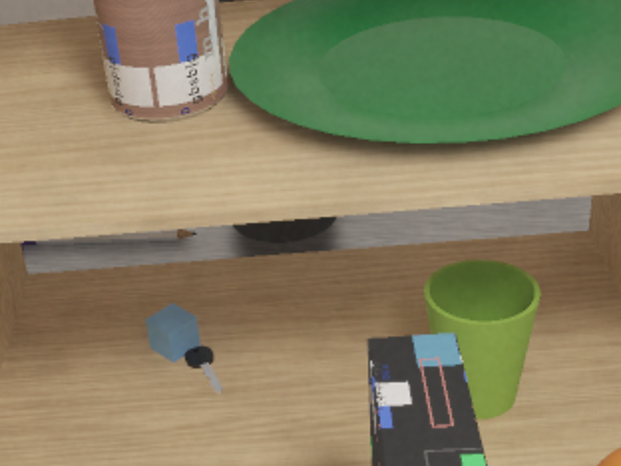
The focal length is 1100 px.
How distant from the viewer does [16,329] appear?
2.563 feet

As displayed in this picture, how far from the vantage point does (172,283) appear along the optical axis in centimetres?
82.0

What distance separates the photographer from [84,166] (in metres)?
0.556

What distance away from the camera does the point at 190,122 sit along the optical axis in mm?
590

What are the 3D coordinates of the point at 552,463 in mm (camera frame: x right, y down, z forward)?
(138, 132, 646)

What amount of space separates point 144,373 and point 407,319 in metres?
0.184

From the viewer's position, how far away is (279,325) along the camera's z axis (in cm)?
76.9

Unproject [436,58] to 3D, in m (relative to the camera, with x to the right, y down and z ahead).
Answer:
(0.069, -0.096, 0.626)

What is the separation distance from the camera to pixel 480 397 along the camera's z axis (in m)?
0.667

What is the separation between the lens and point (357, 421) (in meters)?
0.683

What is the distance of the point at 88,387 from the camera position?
0.722 m

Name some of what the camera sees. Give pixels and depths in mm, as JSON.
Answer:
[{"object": "cube", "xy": [172, 331], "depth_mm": 728}, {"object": "plate", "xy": [448, 56], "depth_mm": 627}]
